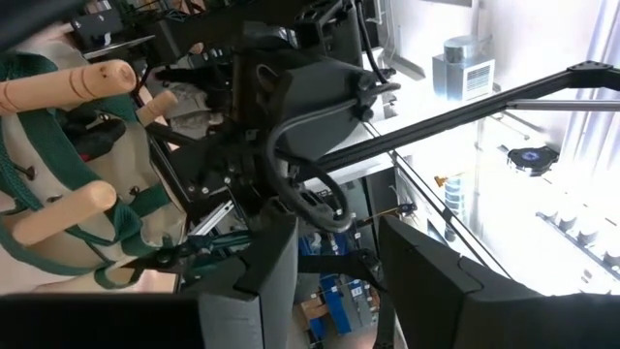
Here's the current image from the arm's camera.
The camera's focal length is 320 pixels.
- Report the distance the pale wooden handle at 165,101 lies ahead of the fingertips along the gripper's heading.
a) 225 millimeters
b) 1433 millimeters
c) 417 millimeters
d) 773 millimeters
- a) 225 millimeters
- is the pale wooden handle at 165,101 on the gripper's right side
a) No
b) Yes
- a) No
